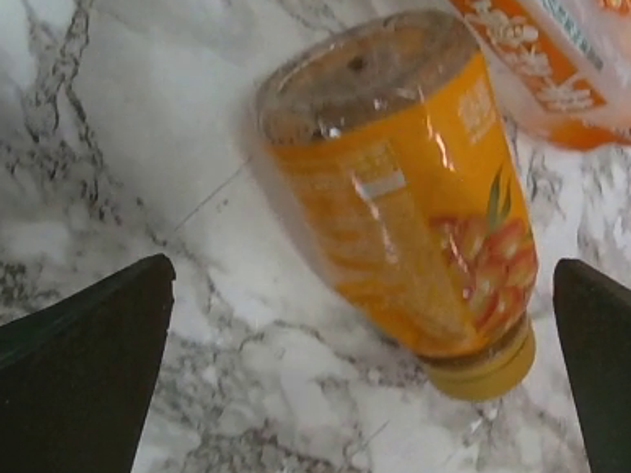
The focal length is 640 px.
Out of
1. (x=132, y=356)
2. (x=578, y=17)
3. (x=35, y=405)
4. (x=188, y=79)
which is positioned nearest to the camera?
(x=35, y=405)

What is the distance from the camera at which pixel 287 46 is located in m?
0.19

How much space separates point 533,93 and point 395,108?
7.1 cm

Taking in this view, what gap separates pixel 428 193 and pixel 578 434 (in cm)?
20.4

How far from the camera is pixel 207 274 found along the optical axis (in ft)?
0.64

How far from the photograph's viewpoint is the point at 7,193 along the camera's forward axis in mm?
167

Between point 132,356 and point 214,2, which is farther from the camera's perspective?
point 214,2

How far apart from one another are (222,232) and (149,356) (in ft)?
0.20

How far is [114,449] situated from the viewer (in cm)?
12.6

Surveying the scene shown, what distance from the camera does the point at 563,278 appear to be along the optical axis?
0.14 meters

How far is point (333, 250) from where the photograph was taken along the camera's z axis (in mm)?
173

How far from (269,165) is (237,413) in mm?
79

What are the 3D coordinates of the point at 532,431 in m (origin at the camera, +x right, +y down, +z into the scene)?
(0.096, 0.086, 0.279)

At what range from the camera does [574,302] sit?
0.13 metres

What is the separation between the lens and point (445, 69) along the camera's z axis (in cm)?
14.3

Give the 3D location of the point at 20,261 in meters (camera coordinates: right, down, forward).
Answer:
(-0.074, 0.006, 0.172)

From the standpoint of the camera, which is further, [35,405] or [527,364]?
[527,364]

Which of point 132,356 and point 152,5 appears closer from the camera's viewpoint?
point 132,356

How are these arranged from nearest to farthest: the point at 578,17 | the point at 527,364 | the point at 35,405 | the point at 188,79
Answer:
the point at 35,405
the point at 578,17
the point at 188,79
the point at 527,364

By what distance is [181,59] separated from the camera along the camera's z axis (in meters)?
0.18

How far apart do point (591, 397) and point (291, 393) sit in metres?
0.12

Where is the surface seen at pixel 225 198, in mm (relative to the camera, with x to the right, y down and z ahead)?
(-26, -11, 192)

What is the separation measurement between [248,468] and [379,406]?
0.05 metres
